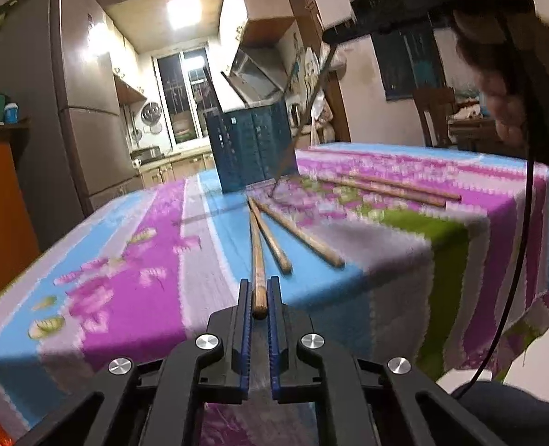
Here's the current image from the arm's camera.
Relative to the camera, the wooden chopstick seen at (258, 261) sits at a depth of 20.2 cm.
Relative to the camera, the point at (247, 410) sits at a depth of 15.3 cm.
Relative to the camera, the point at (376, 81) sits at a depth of 168.4 cm.
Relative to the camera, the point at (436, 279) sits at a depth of 18.8 cm.
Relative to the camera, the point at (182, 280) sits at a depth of 20.9 cm.
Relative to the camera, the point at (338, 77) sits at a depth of 160.4 cm.
